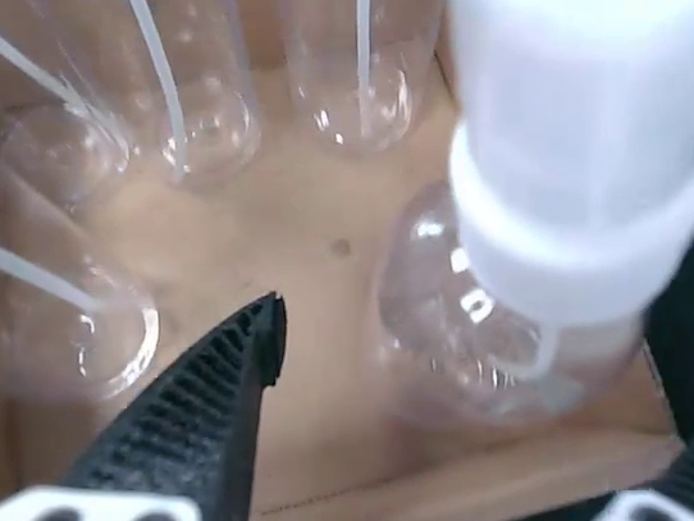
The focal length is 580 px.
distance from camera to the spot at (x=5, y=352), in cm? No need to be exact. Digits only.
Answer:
17
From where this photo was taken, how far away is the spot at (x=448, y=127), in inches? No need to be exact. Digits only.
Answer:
7
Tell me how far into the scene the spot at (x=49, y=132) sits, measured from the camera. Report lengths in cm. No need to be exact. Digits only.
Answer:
19
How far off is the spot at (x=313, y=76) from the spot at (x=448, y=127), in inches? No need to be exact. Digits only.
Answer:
2
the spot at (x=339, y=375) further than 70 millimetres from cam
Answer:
Yes
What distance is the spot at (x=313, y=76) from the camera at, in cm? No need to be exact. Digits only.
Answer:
20
